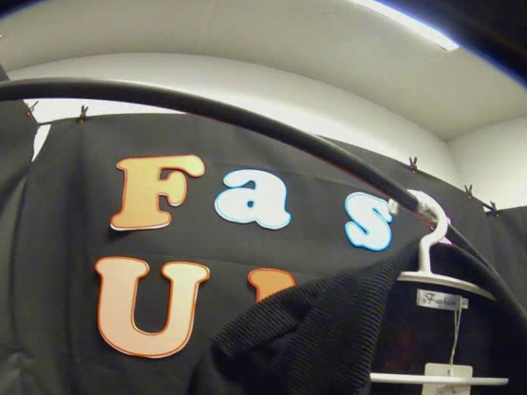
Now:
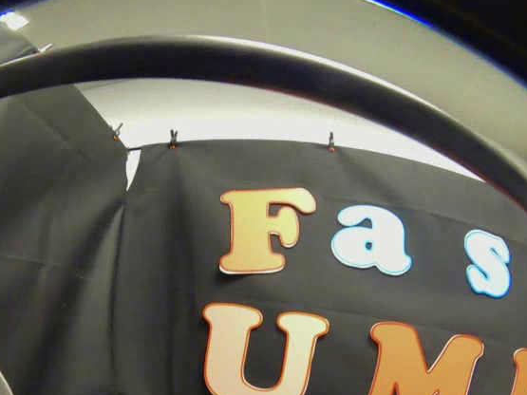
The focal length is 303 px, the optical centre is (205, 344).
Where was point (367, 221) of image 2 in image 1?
[250, 183]
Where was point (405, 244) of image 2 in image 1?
[286, 202]
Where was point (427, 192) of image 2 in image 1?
[313, 159]
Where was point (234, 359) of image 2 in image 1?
[124, 307]
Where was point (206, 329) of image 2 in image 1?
[98, 281]
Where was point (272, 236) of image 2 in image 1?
[160, 197]
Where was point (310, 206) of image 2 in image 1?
[198, 170]
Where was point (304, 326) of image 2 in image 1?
[186, 273]
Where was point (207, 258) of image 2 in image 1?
[101, 218]
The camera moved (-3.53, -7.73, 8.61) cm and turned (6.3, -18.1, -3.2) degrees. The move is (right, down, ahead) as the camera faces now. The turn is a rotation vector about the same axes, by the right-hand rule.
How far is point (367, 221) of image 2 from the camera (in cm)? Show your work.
In image 1: (250, 183)
Lens distortion: too large to triangulate
Depth ≈ 78.6 cm
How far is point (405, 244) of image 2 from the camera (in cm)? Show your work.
In image 1: (286, 202)
Lens distortion: too large to triangulate
Depth ≈ 73.5 cm
